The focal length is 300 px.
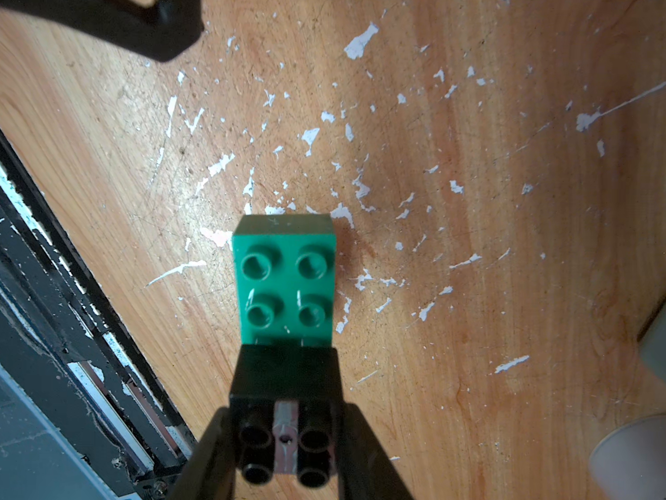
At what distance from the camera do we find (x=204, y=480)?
0.061m

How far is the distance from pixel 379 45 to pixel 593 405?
0.332 m

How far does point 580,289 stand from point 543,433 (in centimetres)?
14.4

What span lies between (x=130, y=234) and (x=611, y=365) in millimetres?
394

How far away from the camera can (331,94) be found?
0.599ft

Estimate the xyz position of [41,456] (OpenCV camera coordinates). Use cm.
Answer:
(-31.2, 20.7, 27.7)

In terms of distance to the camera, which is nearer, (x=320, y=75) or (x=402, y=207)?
(x=320, y=75)

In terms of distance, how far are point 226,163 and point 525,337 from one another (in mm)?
262

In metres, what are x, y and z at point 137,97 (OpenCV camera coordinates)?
(-0.121, -0.088, 0.169)

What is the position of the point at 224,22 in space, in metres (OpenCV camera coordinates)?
(-0.062, -0.120, 0.162)

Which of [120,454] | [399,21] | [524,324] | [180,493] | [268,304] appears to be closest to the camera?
[180,493]

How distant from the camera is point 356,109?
0.188 metres

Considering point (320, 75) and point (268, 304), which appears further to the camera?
point (320, 75)

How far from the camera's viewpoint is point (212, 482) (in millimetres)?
61

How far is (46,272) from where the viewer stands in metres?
0.206

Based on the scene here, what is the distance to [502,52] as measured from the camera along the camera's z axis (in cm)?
18.6

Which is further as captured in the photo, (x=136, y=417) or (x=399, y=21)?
(x=136, y=417)

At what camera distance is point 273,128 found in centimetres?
18.6

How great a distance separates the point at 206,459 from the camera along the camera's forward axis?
67 millimetres

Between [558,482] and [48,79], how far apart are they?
1.764ft

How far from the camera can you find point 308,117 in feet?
0.610

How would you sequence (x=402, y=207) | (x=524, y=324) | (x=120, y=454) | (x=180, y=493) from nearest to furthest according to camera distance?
(x=180, y=493) → (x=402, y=207) → (x=524, y=324) → (x=120, y=454)

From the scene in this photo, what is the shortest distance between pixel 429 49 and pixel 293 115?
0.274 feet
